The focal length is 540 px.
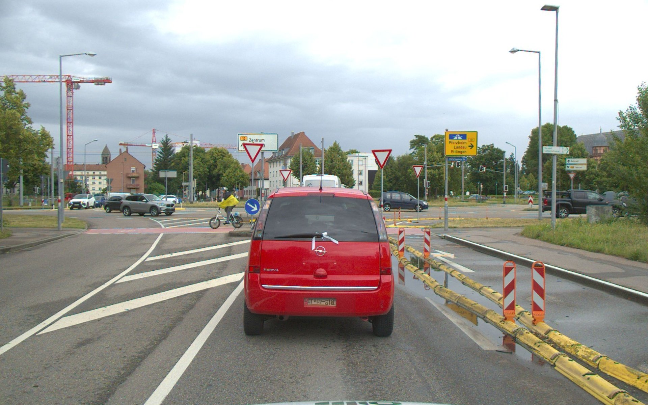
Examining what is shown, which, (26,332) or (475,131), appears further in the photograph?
(475,131)

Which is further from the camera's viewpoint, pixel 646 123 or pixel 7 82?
pixel 7 82

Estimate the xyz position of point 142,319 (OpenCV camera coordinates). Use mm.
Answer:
(-2337, 1437, 6832)

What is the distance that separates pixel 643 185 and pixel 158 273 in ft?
68.4

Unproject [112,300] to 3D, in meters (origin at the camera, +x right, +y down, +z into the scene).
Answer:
(-3.26, 1.45, 8.21)

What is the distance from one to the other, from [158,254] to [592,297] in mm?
10679

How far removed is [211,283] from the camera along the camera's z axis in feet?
31.4

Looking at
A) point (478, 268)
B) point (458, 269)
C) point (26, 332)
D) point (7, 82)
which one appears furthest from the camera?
point (7, 82)

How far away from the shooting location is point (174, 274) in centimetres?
1075

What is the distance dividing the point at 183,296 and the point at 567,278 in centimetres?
733

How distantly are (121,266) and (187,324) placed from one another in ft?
22.0

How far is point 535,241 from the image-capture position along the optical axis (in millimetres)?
17150

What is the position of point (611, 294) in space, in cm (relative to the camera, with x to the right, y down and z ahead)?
(464, 150, 896)

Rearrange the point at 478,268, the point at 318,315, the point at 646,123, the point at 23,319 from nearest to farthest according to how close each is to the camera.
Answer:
1. the point at 318,315
2. the point at 23,319
3. the point at 478,268
4. the point at 646,123

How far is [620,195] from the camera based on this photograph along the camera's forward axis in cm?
2419

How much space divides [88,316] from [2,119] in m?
33.5

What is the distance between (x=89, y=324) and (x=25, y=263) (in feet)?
27.5

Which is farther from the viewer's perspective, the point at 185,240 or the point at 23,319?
the point at 185,240

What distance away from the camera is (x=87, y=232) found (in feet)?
85.0

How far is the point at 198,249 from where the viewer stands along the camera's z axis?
1582cm

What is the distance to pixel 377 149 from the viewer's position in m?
21.0

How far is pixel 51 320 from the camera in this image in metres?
6.92

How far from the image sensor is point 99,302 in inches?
315
